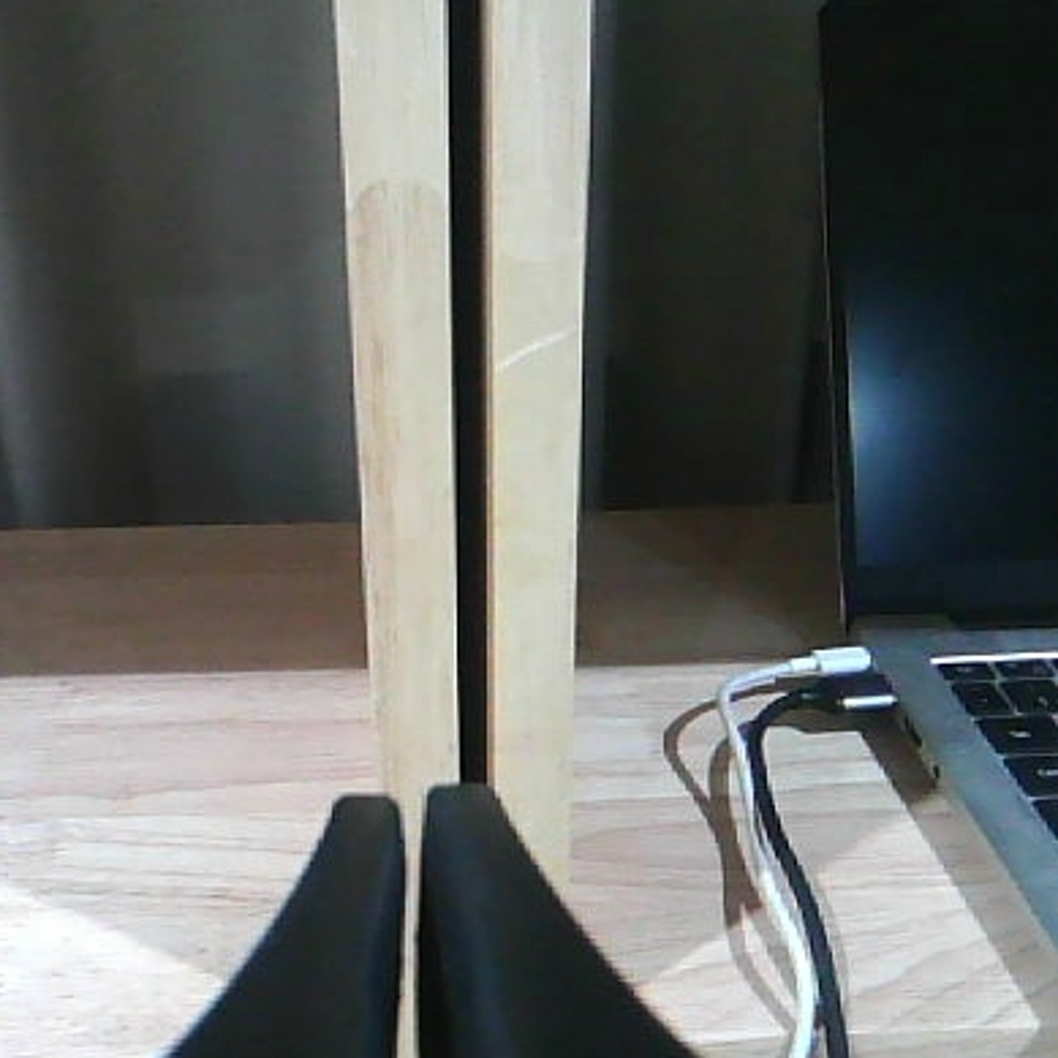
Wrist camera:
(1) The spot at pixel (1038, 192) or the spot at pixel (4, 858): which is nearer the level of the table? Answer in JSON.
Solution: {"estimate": "spot at pixel (4, 858)"}
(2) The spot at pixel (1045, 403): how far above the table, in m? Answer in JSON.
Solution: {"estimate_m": 0.079}
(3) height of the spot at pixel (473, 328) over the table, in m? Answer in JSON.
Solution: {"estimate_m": 0.170}
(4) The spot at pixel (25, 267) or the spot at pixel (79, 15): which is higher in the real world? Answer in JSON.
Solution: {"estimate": "spot at pixel (79, 15)"}
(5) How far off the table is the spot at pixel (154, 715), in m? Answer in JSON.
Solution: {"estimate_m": 0.000}
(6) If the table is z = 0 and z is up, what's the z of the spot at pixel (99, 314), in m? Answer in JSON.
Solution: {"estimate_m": 0.070}
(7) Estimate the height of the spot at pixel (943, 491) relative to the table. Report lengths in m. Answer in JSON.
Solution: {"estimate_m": 0.053}
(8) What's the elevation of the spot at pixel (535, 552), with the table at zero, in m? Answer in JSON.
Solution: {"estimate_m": 0.126}
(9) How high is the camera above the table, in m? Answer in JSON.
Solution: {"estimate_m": 0.242}
